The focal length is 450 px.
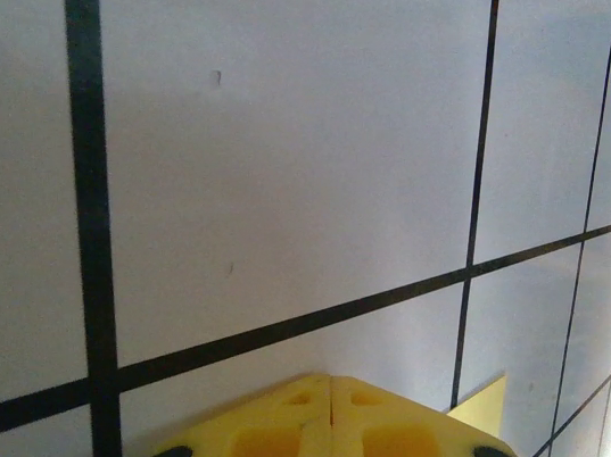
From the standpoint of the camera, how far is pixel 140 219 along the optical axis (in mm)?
63

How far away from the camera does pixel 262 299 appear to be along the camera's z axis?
0.262 feet

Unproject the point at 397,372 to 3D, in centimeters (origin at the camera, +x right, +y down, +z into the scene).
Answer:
(2.3, 3.6, 11.2)

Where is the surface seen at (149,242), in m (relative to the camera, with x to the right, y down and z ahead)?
(-0.022, 0.002, 0.065)

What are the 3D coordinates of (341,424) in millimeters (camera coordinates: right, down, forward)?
(6, 31, 70)

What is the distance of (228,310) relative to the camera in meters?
0.075

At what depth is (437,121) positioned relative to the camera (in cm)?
10.6

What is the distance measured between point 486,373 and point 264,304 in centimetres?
10.2

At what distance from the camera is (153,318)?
0.220 feet

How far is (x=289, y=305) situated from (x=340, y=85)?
0.042 metres

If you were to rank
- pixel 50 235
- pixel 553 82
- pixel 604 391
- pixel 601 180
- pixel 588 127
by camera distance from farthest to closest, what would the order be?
pixel 604 391
pixel 601 180
pixel 588 127
pixel 553 82
pixel 50 235

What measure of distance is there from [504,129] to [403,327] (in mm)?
66

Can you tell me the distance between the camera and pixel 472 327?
135 millimetres

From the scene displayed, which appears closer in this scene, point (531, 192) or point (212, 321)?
point (212, 321)

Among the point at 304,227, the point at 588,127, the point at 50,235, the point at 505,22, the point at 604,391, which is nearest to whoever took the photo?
the point at 50,235

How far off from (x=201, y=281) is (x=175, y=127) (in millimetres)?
24

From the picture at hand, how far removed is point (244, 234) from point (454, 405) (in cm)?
9.9

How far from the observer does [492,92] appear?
121 mm

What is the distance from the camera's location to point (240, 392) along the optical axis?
3.15 inches

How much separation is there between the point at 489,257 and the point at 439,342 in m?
0.032

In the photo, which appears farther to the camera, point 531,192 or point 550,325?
point 550,325

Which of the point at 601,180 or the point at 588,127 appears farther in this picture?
the point at 601,180

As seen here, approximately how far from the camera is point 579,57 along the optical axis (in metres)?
0.157
